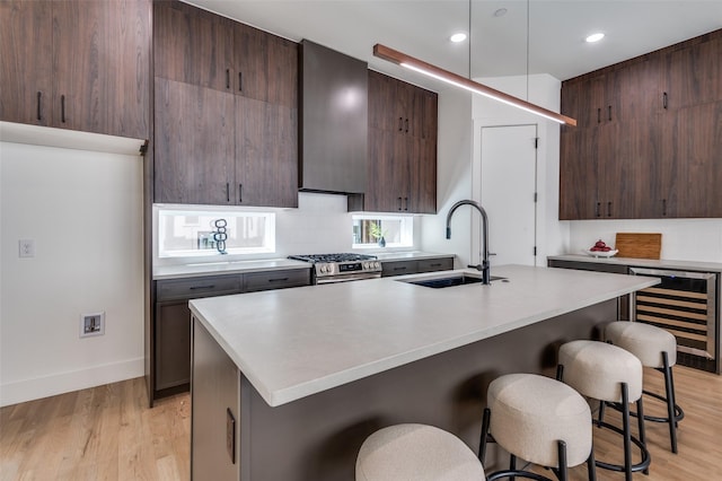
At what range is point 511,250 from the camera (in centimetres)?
404

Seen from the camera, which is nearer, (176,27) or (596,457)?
(596,457)

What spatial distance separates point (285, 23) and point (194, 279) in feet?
7.26

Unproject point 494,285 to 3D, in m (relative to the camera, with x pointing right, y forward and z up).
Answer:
(0.75, 2.02, -0.25)

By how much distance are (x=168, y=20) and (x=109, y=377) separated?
2.75 meters

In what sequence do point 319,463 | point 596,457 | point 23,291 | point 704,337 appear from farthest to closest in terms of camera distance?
point 704,337, point 23,291, point 596,457, point 319,463

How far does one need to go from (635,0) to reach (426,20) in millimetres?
1538

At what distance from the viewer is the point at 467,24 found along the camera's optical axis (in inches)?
118

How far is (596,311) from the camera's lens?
2.28 m

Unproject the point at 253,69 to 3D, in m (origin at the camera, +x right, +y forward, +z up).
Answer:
(-0.92, 3.07, 1.47)

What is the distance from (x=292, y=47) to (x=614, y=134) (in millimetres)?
3388

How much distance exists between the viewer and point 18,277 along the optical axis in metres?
2.48

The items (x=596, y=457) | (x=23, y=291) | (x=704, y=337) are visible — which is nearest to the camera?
(x=596, y=457)

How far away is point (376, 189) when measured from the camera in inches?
157

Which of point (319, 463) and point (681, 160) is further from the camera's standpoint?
point (681, 160)

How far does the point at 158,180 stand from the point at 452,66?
303cm

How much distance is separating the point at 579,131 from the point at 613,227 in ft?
3.76

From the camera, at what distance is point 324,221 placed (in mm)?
3947

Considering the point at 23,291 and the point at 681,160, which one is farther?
the point at 681,160

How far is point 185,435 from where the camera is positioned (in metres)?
2.11

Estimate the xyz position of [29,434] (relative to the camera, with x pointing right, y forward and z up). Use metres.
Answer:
(-1.93, 2.09, -1.13)

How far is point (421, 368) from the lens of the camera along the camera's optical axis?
1357 millimetres

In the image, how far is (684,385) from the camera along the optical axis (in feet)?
8.98
